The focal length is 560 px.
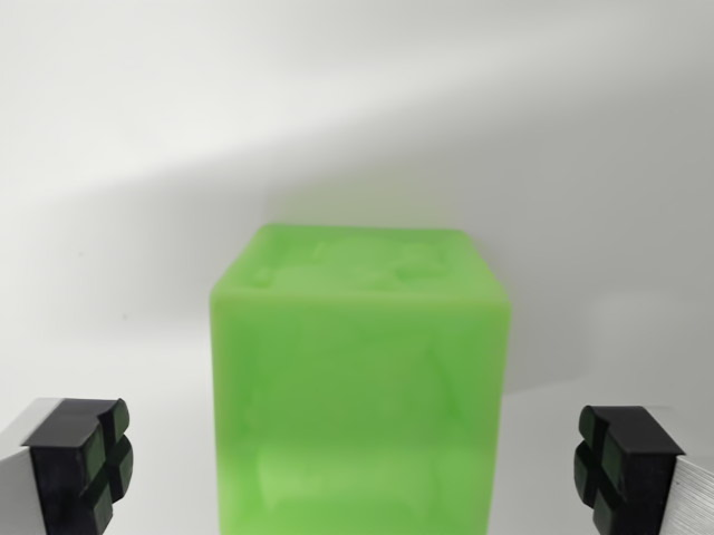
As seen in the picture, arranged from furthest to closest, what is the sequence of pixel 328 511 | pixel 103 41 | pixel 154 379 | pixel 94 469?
pixel 154 379 > pixel 103 41 > pixel 328 511 > pixel 94 469

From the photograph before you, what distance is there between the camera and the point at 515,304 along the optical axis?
0.508 ft

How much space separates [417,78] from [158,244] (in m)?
0.080

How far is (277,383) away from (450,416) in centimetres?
3.4

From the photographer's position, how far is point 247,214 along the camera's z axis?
0.148 meters

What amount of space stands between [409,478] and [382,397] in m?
0.019

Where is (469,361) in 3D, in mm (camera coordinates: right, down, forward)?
(19, 17, 105)

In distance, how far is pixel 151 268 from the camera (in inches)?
6.00

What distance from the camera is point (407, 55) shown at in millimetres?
137

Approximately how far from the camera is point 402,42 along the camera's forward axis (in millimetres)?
136

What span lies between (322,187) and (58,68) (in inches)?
2.74

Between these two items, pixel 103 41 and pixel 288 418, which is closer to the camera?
pixel 288 418

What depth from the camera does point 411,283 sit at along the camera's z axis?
111 millimetres

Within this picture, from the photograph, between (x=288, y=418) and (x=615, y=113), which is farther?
(x=615, y=113)

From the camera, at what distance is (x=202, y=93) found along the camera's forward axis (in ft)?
0.458

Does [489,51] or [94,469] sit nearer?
[94,469]

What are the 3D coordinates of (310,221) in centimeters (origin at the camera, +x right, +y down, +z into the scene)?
(-1.5, -1.3, 14.8)

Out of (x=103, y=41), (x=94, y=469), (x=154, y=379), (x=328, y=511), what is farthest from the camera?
(x=154, y=379)

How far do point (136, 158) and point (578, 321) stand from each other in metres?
0.125

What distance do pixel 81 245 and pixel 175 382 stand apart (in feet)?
0.149

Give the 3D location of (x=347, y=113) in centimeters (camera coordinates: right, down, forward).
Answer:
(-0.5, -3.9, 14.1)

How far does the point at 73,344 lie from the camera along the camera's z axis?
0.521ft

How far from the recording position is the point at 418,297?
0.105m
